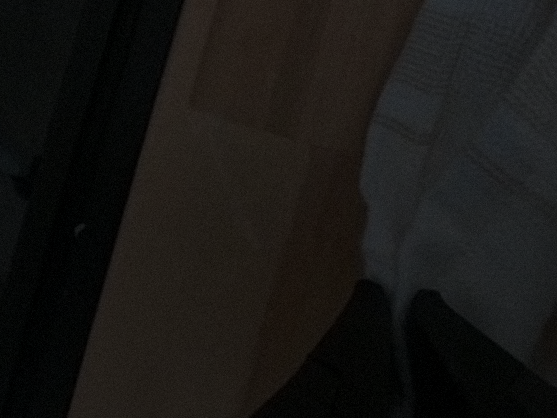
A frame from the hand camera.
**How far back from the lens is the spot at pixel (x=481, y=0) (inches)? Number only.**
4.8

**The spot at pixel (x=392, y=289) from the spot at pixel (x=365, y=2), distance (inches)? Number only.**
2.8

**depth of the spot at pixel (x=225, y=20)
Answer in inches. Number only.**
5.3

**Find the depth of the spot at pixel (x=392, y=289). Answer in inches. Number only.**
4.3

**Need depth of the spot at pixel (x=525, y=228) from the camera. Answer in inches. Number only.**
4.4

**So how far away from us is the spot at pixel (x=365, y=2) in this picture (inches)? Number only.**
5.4

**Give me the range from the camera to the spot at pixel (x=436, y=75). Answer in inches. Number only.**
4.8

